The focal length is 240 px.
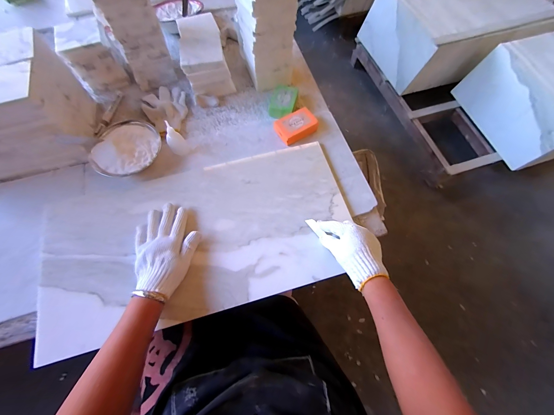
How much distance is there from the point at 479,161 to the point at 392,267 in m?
0.803

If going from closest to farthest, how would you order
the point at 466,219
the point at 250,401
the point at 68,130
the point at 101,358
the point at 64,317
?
the point at 101,358
the point at 250,401
the point at 64,317
the point at 68,130
the point at 466,219

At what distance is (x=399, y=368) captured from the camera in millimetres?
340

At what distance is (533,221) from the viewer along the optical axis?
1.473 metres

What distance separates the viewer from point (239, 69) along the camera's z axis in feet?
2.403

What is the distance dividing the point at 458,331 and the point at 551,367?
480 mm

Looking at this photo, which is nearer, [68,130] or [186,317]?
[186,317]

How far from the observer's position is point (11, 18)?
2.606 feet

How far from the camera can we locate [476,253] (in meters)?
1.297

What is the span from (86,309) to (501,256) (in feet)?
5.662

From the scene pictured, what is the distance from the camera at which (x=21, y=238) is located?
1.661 feet

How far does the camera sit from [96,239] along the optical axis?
48.9 cm

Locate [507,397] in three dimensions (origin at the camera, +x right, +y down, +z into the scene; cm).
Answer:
(105.0, 86.6, 110.4)

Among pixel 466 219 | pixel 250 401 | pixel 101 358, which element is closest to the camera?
pixel 101 358

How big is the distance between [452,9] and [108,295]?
2.140 meters

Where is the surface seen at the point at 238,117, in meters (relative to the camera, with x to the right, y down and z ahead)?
(-0.102, -0.239, 0.645)

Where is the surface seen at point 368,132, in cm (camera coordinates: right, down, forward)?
(60.0, -49.1, 159.3)

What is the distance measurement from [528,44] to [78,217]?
2192 millimetres

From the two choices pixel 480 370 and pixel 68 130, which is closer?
pixel 68 130

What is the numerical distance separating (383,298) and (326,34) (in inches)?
91.89

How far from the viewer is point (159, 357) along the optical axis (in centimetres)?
51.0

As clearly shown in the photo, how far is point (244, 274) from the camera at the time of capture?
0.466 m

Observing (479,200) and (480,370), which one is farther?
(479,200)
